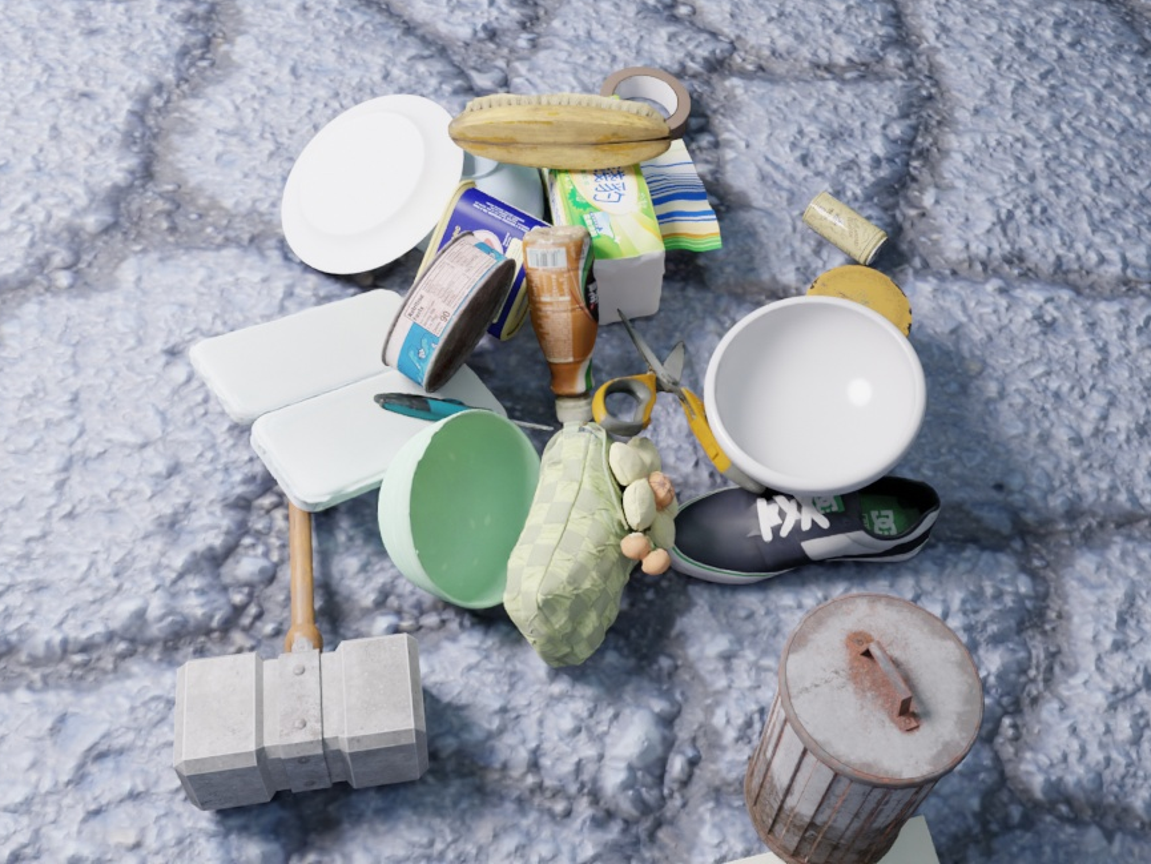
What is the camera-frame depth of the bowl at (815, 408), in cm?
99.8
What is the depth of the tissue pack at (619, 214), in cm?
113.4
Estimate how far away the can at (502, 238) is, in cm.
107.8
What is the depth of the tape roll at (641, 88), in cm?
125.3
